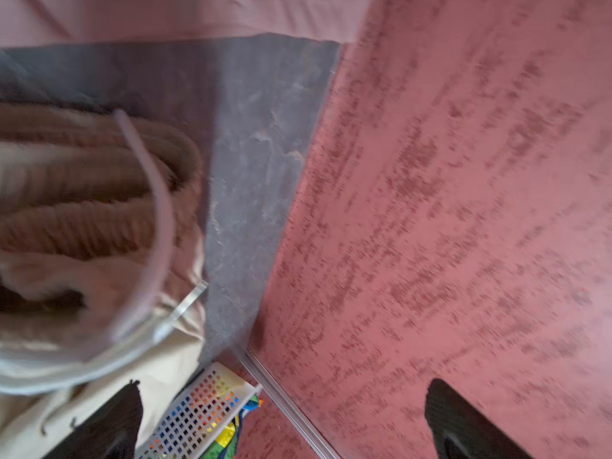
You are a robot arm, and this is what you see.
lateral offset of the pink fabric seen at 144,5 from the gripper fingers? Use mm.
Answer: left: 58 mm
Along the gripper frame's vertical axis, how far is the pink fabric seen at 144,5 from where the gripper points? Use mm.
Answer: up: 114 mm
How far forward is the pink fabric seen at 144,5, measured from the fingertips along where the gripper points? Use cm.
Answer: roughly 8.9 cm
